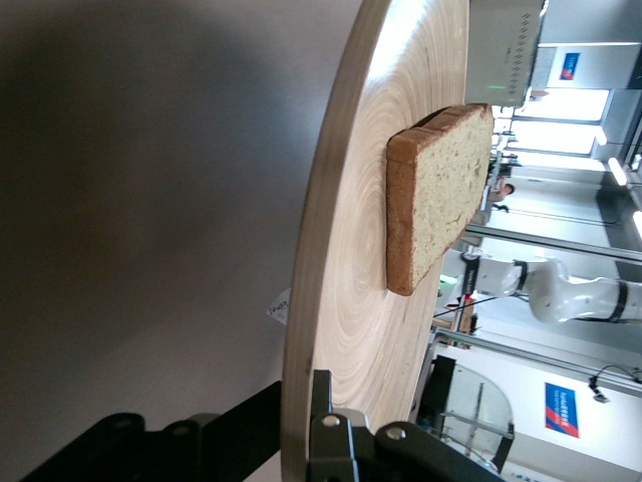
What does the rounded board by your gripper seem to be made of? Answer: Light-coloured wood
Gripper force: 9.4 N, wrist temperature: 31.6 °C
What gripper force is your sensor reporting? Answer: 9.4 N
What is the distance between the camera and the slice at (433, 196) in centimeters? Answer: 20.2
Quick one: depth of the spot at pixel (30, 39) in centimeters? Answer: 13.7
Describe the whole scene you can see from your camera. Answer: The view is turned on its side, with black gripper fingers at the edge of a rounded, pale wooden board that has sliced bread on it. A plain greyish surface fills one side of the photo. Behind the board is a bright indoor space with a white robot arm, metal rails, windows and a person in the background.
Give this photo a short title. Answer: Sliced bread in a robot lab
